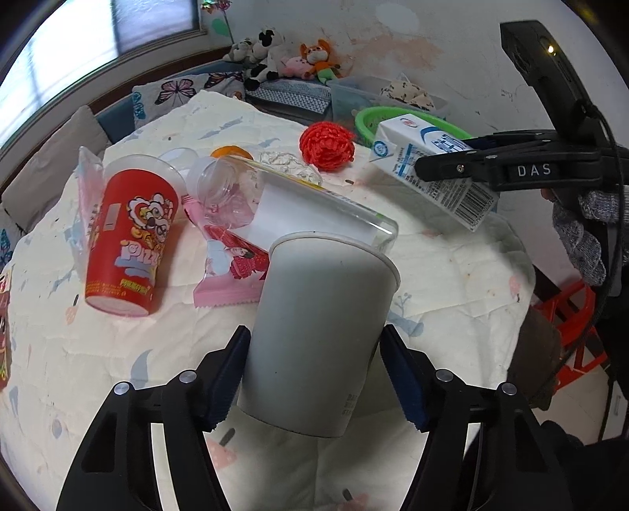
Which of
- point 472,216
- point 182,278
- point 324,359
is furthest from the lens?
point 182,278

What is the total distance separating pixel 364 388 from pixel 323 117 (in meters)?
1.07

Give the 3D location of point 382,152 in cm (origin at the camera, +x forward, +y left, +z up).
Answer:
(17.3, -5.5, 9.2)

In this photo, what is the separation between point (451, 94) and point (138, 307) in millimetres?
1121

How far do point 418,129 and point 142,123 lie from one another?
1.16 m

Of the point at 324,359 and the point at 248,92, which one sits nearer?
the point at 324,359

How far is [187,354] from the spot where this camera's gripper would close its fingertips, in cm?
9.3

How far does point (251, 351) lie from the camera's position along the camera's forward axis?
9.7 cm

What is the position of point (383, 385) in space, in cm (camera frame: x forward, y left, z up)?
(13.7, -4.4, -7.5)

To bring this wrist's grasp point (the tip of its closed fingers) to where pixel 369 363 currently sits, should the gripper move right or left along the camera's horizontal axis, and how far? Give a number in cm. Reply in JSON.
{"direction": "right", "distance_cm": 2.5}

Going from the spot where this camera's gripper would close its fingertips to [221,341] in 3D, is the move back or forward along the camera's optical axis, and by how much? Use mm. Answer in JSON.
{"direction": "forward", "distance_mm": 21}

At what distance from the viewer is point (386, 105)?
656 mm

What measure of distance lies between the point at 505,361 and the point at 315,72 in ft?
4.20

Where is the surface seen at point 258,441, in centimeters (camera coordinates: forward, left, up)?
(11.6, 3.3, -10.4)

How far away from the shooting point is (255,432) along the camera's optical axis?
11.9cm

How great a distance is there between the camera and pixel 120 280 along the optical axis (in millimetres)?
122

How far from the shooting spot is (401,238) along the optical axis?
205mm

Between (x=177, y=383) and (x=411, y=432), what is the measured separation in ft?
0.44

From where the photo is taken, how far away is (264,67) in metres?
0.92

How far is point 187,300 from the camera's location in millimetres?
168

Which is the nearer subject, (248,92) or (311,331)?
(311,331)

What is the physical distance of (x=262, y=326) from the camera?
0.314 feet

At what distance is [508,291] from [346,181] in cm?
20.3

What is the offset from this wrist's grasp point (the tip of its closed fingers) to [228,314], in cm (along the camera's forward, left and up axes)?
(3.2, 6.0, 0.1)

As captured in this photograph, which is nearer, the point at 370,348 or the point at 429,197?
the point at 370,348

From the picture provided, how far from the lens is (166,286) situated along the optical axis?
0.571 feet

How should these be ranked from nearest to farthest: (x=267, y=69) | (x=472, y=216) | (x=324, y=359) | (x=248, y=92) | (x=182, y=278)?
(x=324, y=359), (x=472, y=216), (x=182, y=278), (x=267, y=69), (x=248, y=92)
